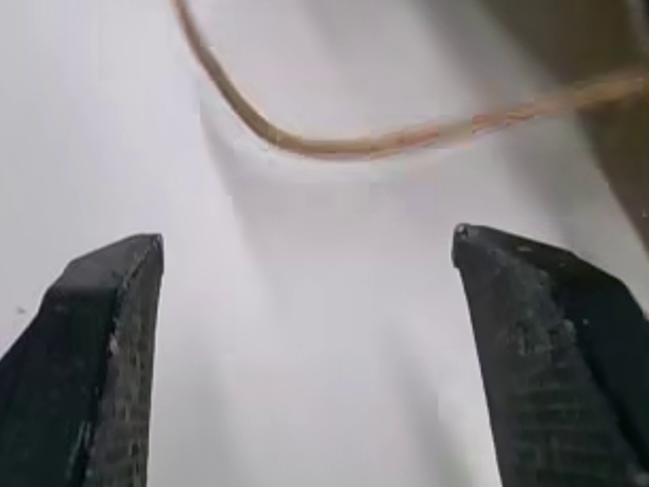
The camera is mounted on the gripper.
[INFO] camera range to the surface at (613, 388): 0.07 metres
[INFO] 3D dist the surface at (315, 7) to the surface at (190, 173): 0.05 metres
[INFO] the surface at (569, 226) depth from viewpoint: 0.18 metres
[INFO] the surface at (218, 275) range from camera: 0.17 metres
